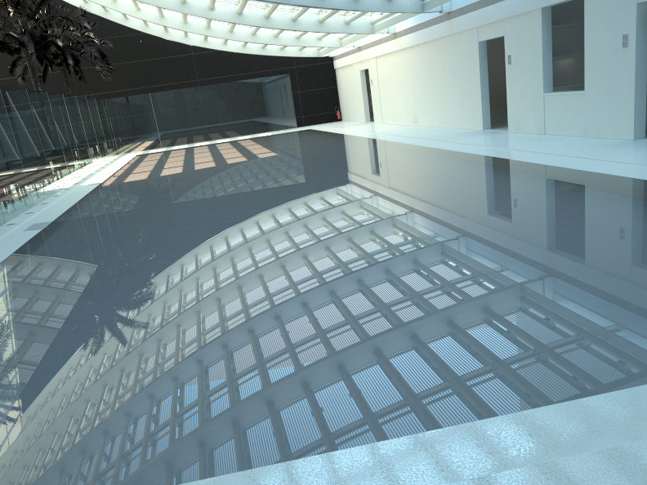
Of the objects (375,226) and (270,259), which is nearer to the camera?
(270,259)

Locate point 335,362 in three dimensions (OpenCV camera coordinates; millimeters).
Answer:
(75, 762, 4545)

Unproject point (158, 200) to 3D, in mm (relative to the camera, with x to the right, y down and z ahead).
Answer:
(-3429, -830, 15406)

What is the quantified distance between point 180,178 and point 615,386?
17.4 metres

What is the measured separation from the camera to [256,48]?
39157mm

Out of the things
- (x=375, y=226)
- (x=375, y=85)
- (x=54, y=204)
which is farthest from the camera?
(x=375, y=85)

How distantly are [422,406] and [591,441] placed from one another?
0.94 meters

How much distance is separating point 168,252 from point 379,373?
18.3ft

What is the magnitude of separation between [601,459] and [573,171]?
8960 mm

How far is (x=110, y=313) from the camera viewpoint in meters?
6.61

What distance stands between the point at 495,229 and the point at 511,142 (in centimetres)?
907

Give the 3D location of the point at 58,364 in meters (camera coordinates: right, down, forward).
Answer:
(-1.99, 0.91, 5.33)

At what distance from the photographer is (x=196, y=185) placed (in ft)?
56.9

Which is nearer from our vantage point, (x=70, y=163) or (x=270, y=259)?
(x=270, y=259)

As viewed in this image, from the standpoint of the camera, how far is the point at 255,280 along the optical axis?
7104mm

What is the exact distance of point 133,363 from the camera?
510 centimetres

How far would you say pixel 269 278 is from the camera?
709 cm

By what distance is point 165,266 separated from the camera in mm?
8424

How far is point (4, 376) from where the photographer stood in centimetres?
523

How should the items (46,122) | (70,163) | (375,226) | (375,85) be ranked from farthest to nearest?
1. (375,85)
2. (70,163)
3. (46,122)
4. (375,226)

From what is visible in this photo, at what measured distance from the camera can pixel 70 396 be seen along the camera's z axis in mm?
4619

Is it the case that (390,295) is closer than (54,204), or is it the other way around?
(390,295)

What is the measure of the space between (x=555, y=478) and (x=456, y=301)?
2770 mm
